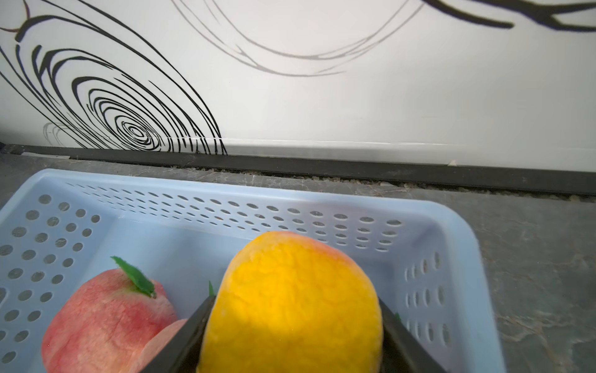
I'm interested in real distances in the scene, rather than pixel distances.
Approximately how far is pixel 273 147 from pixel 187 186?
14.2 centimetres

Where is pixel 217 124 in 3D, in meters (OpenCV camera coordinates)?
(-0.093, -0.072, 0.263)

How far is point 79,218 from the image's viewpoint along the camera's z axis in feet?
0.692

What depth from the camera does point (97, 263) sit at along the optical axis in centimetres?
22.6

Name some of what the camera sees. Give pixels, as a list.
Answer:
- yellow peach (290, 290)

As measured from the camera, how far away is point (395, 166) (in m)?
0.229

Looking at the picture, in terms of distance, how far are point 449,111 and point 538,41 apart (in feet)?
0.191

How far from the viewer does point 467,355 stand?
0.255 feet

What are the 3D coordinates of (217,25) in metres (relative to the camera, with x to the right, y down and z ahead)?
(-0.061, -0.123, 0.173)

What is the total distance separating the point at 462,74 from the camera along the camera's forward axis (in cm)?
15.8

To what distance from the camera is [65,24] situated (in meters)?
0.204

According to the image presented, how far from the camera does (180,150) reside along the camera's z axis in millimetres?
323

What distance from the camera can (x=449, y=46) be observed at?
14.6cm

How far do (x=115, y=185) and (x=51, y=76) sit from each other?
0.229 meters

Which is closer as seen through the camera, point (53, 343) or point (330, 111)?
point (53, 343)

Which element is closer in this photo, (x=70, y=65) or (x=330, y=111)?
(x=330, y=111)

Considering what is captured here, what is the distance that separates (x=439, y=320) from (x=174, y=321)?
0.544 ft

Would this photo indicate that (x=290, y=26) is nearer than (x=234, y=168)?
Yes
